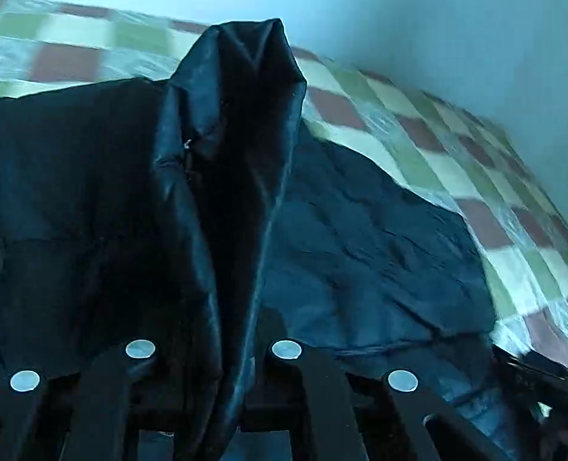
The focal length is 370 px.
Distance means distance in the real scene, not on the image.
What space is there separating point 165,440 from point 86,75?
397 mm

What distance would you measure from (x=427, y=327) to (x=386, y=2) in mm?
697

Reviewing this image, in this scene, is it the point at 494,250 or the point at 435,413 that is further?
the point at 494,250

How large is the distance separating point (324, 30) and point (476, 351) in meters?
0.667

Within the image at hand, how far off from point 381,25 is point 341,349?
2.415ft

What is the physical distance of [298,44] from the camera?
0.706 metres

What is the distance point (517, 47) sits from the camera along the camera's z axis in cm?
86.2

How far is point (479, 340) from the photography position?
30.8 cm

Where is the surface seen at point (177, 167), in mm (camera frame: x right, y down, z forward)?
(-28, -16, 94)

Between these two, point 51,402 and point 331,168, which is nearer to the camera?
point 51,402

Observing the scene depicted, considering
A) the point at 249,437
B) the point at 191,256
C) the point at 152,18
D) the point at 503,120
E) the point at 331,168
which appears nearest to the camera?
the point at 191,256

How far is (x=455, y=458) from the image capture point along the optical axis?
56mm

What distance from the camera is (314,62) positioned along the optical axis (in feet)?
2.166

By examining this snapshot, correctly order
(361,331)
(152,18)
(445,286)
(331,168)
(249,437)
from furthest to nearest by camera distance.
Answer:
1. (152,18)
2. (331,168)
3. (445,286)
4. (361,331)
5. (249,437)

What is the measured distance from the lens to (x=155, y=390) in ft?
0.232

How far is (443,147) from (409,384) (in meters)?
0.674

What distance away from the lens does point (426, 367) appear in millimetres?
263

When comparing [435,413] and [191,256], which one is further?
[191,256]

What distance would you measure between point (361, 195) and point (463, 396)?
0.745ft

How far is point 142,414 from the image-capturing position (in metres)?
0.065

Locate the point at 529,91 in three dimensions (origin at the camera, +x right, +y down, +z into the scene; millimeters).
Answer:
(787, -389, 913)

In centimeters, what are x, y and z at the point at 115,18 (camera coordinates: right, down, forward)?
(-26.2, -34.2, 48.4)

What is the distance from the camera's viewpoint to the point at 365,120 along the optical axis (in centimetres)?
57.5
